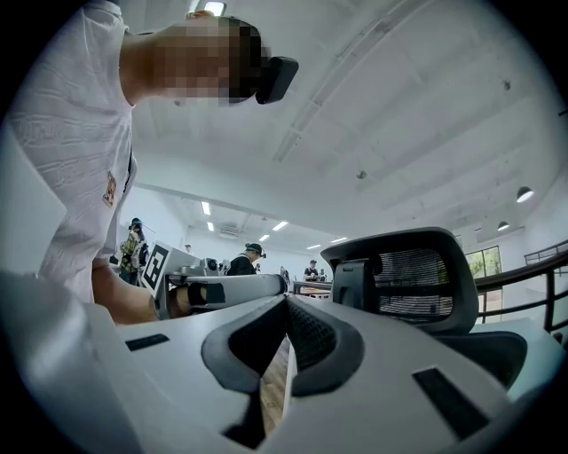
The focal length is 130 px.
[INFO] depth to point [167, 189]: 80.3in
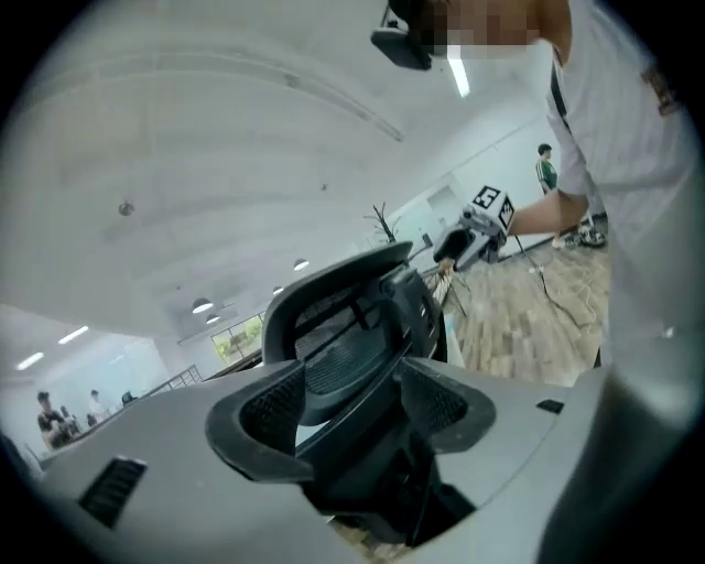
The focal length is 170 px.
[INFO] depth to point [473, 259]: 11.0in
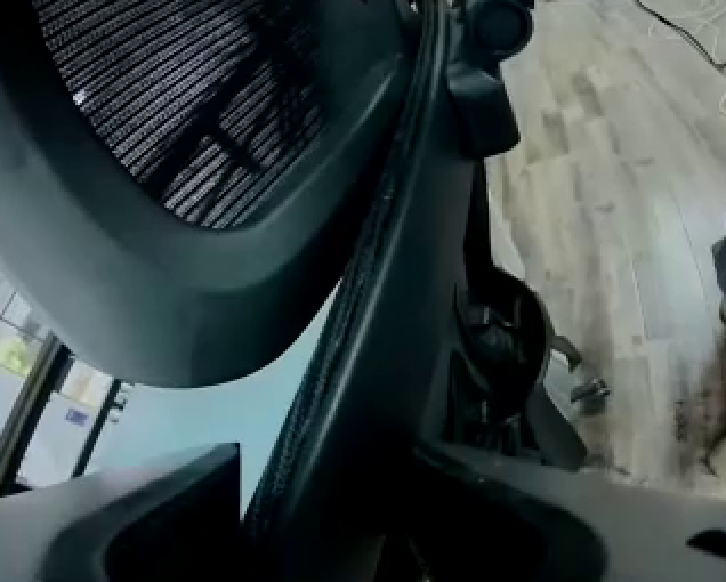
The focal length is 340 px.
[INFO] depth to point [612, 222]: 51.5in
